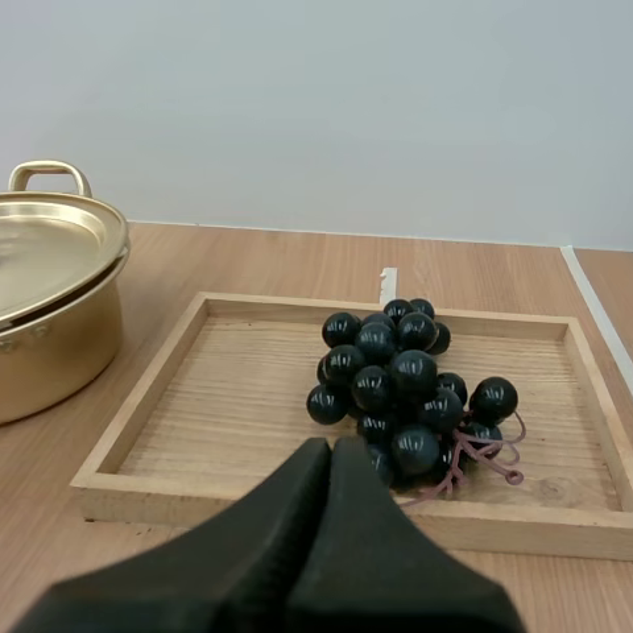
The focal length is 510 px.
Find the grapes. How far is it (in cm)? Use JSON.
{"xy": [402, 383], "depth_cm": 22.6}
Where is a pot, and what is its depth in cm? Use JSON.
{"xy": [33, 303], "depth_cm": 24.3}
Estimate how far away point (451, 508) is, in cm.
22.4
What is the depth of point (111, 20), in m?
0.389
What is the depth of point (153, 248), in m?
0.448
